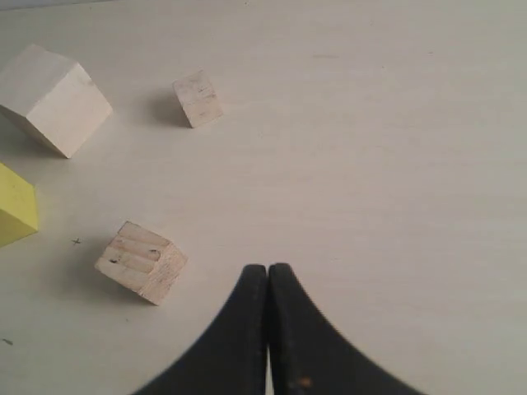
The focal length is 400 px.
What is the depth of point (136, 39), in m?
0.57
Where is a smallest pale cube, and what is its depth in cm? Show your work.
Location: (198, 98)
Endpoints: (187, 77), (209, 121)
Apparent span = √((209 − 187)² + (121 − 77)²) = 49 px
Physical span ≈ 5.4 cm
Depth = focal length × physical span ÷ apparent span = 400 × 5.4 ÷ 49 = 44.1 cm
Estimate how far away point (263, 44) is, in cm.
52.5
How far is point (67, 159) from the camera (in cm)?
48.2
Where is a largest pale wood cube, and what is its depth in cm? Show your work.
Location: (53, 98)
Endpoints: (23, 129), (80, 64)
Apparent span = √((80 − 23)² + (129 − 64)²) = 86 px
Physical span ≈ 9.6 cm
Depth = focal length × physical span ÷ apparent span = 400 × 9.6 ÷ 86 = 44.7 cm
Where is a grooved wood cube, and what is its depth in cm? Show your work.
Location: (142, 260)
Endpoints: (111, 242), (175, 281)
Apparent span = √((175 − 111)² + (281 − 242)²) = 75 px
Physical span ≈ 6.9 cm
Depth = focal length × physical span ÷ apparent span = 400 × 6.9 ÷ 75 = 36.8 cm
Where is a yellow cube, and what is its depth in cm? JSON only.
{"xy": [15, 216], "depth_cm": 40.4}
